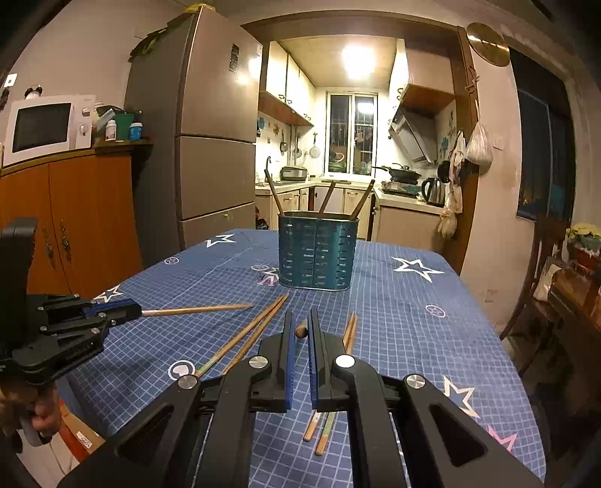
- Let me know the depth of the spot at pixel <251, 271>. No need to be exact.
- roughly 20 in
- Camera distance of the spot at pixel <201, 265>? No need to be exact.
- roughly 21 in
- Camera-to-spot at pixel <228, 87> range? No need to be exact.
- roughly 34 in
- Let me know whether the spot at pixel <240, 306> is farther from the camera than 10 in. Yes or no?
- yes
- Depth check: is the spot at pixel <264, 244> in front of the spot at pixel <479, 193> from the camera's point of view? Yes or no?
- yes
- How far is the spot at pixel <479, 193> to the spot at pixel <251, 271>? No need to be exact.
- roughly 52 in
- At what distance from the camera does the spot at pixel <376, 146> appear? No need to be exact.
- roughly 121 in
